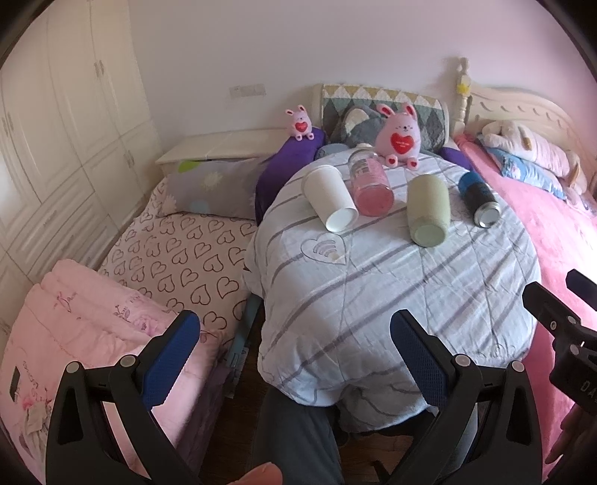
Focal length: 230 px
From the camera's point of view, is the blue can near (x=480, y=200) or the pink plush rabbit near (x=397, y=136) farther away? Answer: pink plush rabbit
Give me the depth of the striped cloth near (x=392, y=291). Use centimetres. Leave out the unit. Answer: 26.8
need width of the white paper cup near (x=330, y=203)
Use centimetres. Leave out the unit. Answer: 6.1
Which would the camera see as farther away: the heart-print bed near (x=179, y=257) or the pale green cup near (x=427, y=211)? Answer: heart-print bed
